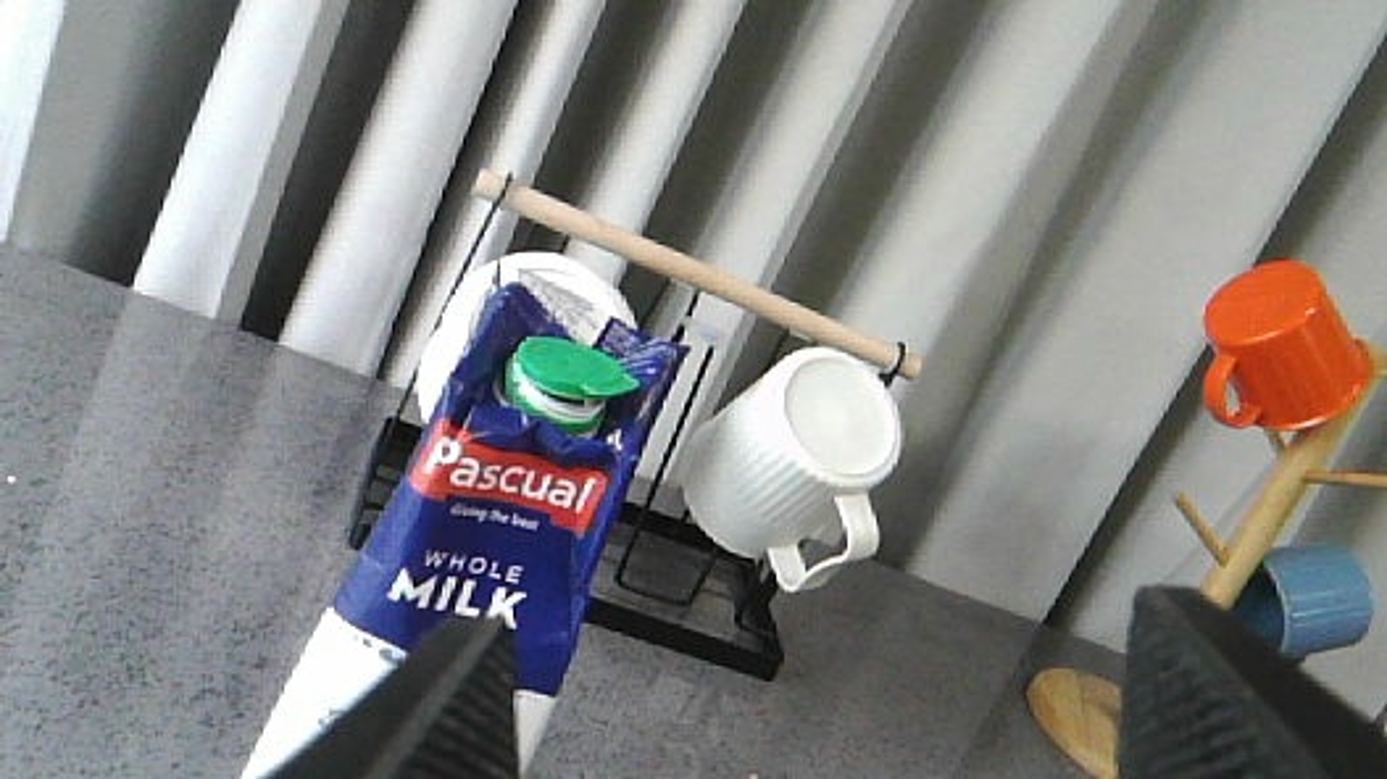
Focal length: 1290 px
Prompt: Is the cup narrow enough for the robot's fingers, which open to 60 millimeters?
Response: No.

Prompt: Could you work out how the handle at <798, 577> must move to reach the cup at <785, 461>, in terms of the camera's left/right, up/down and forward/back? In mm, please.
Response: 4 millimeters to the left / 62 millimeters up / 52 millimeters back.

